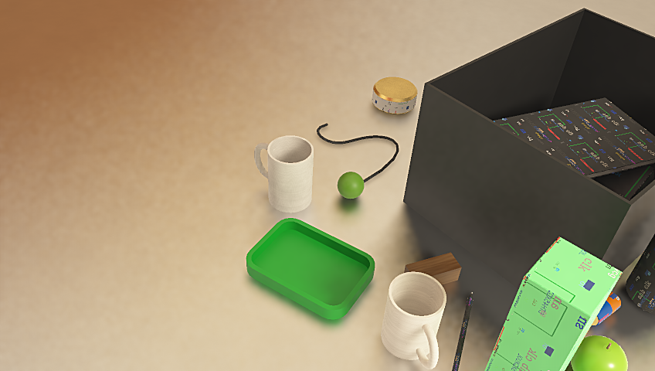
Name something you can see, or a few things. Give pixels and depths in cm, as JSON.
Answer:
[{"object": "can", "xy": [395, 95], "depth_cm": 111.1}, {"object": "block", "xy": [437, 267], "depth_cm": 81.0}]

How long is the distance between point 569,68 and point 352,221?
0.503m

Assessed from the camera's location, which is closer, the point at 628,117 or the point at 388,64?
the point at 628,117

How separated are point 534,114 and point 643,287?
29.8cm

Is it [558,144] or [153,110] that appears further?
[153,110]

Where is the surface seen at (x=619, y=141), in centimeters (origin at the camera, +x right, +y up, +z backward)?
(42.9, 6.4, -86.8)

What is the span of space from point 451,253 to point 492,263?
64mm

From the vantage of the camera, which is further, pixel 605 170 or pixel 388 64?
pixel 388 64

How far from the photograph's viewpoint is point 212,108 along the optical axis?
1111mm

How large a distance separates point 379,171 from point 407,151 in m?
0.081

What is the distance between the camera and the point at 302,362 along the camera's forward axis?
0.723 meters

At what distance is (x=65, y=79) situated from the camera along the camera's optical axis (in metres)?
1.159

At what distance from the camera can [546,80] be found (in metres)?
1.051

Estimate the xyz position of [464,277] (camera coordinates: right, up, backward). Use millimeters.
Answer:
(193, -130, -834)

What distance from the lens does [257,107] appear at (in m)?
1.120

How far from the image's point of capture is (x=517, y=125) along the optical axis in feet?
2.968

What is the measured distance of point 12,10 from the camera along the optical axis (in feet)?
4.471

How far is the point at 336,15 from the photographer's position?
142.5 cm
